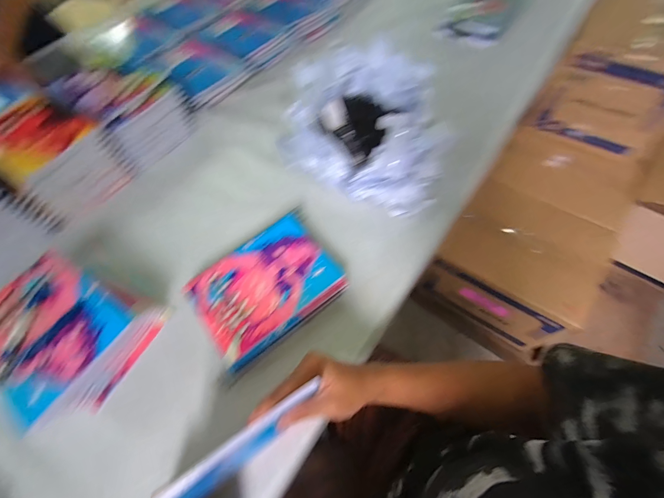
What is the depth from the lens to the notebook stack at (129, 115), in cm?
61.6
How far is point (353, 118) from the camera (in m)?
0.50
